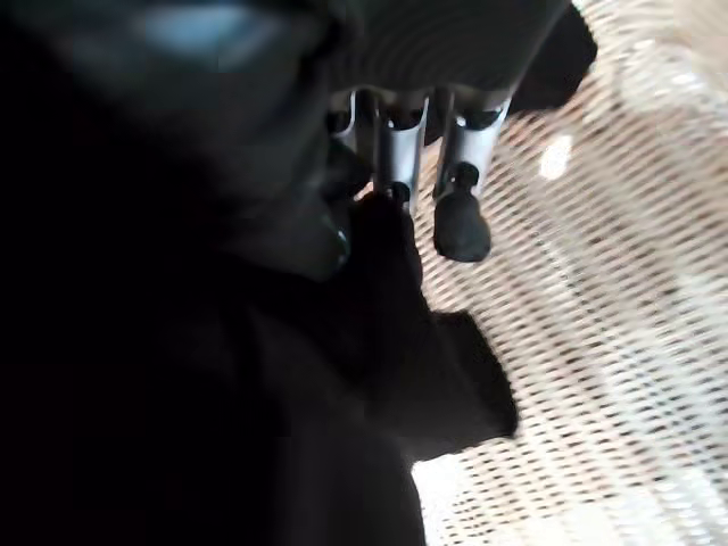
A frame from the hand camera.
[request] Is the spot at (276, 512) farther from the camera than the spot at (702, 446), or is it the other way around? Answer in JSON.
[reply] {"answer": "spot at (702, 446)"}
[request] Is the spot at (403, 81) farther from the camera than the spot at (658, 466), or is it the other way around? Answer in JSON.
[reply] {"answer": "spot at (658, 466)"}
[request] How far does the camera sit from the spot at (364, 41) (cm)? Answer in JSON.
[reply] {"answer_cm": 6.0}
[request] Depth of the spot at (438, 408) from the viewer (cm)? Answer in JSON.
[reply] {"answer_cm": 7.4}
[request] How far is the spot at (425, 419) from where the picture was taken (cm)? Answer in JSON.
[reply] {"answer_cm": 7.4}
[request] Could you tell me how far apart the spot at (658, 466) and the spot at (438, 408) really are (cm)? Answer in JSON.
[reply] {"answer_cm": 21.2}
